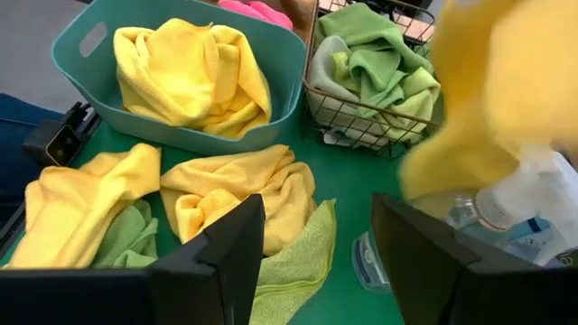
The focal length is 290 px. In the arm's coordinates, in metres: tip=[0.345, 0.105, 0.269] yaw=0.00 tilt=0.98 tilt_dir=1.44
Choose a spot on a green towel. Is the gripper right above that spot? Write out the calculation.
Green towel: pixel (293, 271)
Going straight down, the gripper lands at: (250, 312)
Gap right in the image ≈ 0.042 m
Gap up in the image ≈ 0.037 m
Image right, in the arm's axes = (cos(yaw), sin(yaw)) = (cos(0.00), sin(0.00)) = (1.000, 0.000)
Image up, in the arm's axes = (-sin(yaw), cos(yaw)) = (0.000, 1.000)
Move = gap right × image right + gap up × image up = 0.042 × (1.000, 0.000) + 0.037 × (0.000, 1.000) = (0.042, 0.037) m
New position = tip + move = (0.345, 0.105) + (0.042, 0.037) = (0.387, 0.142) m
Length of the move = √(0.042² + 0.037²) = 0.056 m
Lined up (within 0.02 m)? 0.056 ≥ 0.02, so no
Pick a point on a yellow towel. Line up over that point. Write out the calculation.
Yellow towel: pixel (193, 82)
Going straight down, the gripper lands at: (250, 312)
Gap right in the image ≈ -0.097 m
Gap up in the image ≈ 0.238 m
Image right, in the arm's axes = (cos(yaw), sin(yaw)) = (cos(0.00), sin(0.00)) = (1.000, 0.000)
Image up, in the arm's axes = (-sin(yaw), cos(yaw)) = (0.000, 1.000)
Move = gap right × image right + gap up × image up = -0.097 × (1.000, 0.000) + 0.238 × (0.000, 1.000) = (-0.097, 0.238) m
New position = tip + move = (0.345, 0.105) + (-0.097, 0.238) = (0.248, 0.343) m
Length of the move = √((-0.097)² + 0.238²) = 0.257 m
Lined up already (within 0.02 m)? 0.257 ≥ 0.02, so no
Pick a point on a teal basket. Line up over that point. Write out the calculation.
Teal basket: pixel (277, 46)
Going straight down, the gripper lands at: (250, 312)
Gap right in the image ≈ 0.006 m
Gap up in the image ≈ 0.342 m
Image right, in the arm's axes = (cos(yaw), sin(yaw)) = (cos(0.00), sin(0.00)) = (1.000, 0.000)
Image up, in the arm's axes = (-sin(yaw), cos(yaw)) = (0.000, 1.000)
Move = gap right × image right + gap up × image up = 0.006 × (1.000, 0.000) + 0.342 × (0.000, 1.000) = (0.006, 0.342) m
New position = tip + move = (0.345, 0.105) + (0.006, 0.342) = (0.351, 0.447) m
Length of the move = √(0.006² + 0.342²) = 0.342 m
Lined up already (within 0.02 m)? 0.342 ≥ 0.02, so no
